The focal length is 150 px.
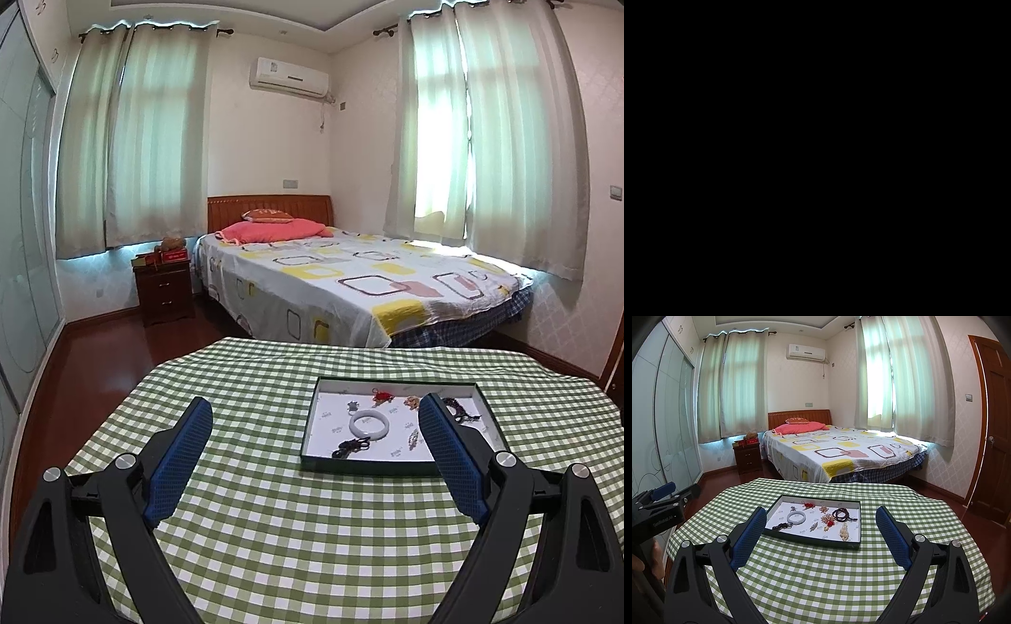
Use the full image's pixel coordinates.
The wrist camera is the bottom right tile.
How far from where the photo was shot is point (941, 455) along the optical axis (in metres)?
1.305

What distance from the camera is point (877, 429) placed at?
1993mm

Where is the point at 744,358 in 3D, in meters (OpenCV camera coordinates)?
(-1.407, -2.022, 1.802)

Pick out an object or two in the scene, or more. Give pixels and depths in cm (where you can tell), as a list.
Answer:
- dark knotted cord (783,526)
- red tassel charm (806,504): 57.5 cm
- shallow dark-rimmed tray (812,541): 38.7 cm
- dark bead bracelet (842,514)
- pale bangle (796,517)
- green checked tablecloth (821,577): 29.2 cm

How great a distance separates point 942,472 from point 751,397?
3149 mm

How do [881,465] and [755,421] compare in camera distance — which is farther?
[755,421]

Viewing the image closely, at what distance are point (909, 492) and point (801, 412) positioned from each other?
2.613 metres

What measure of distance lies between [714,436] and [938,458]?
10.950 feet

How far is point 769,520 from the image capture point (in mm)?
497

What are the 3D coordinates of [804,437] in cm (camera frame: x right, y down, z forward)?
(-22.6, -41.7, 188.6)

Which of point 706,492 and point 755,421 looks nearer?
point 706,492

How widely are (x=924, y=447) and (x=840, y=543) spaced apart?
5.529 feet

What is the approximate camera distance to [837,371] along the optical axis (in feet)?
8.352

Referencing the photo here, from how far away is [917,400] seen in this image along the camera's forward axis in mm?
1327

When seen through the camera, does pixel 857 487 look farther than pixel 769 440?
No

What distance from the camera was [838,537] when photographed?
422 mm

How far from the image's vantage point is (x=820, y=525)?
1.570 ft

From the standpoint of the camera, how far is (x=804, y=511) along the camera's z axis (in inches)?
21.85
